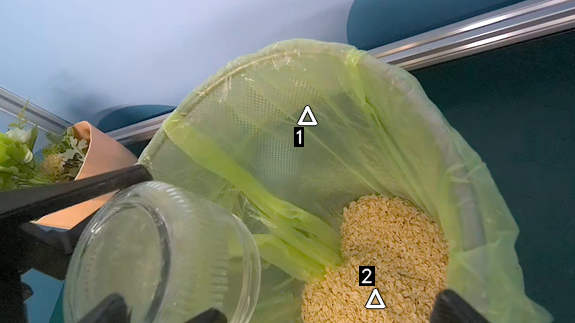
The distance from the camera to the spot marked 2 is 0.352 meters.
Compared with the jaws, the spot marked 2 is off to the right.
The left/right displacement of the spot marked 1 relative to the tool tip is 0.030 meters to the right.
